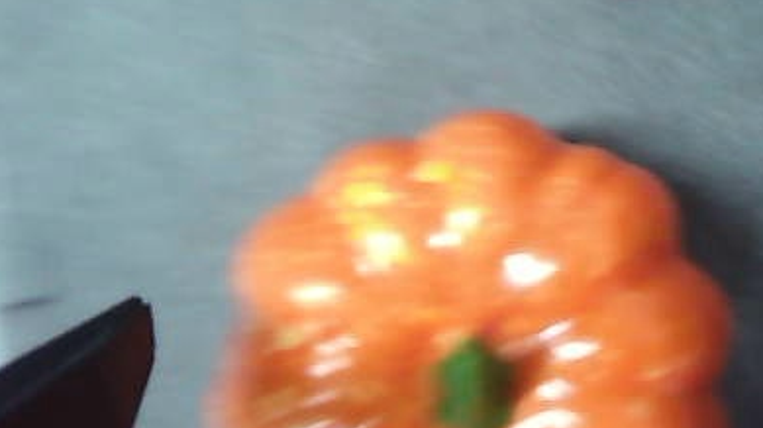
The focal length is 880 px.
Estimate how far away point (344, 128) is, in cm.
18.9
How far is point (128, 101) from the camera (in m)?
0.195
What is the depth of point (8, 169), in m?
0.195
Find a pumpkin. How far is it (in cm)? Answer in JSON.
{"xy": [471, 350], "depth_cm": 12.8}
